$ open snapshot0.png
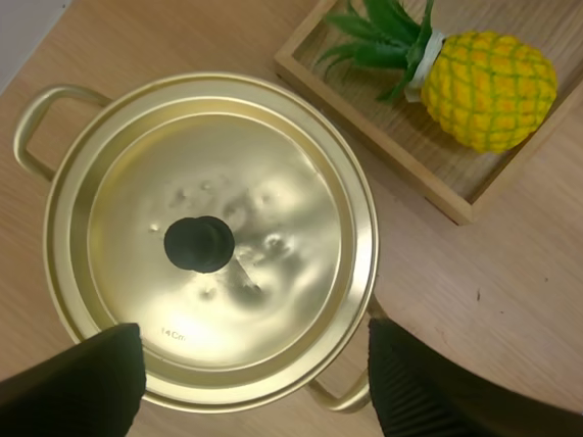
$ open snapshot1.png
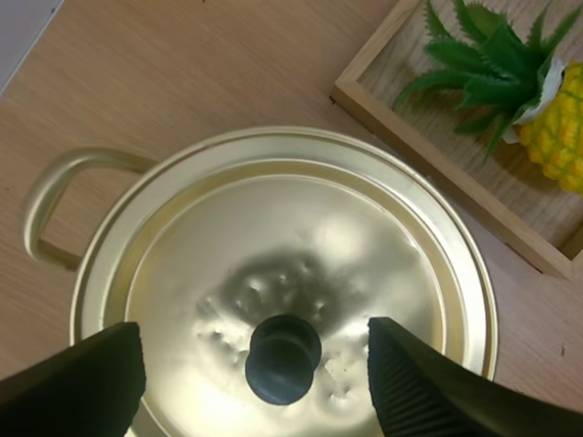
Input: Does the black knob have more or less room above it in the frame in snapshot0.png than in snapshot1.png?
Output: less
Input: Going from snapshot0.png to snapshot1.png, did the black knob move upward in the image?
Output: no
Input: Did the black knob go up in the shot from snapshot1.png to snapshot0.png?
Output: yes
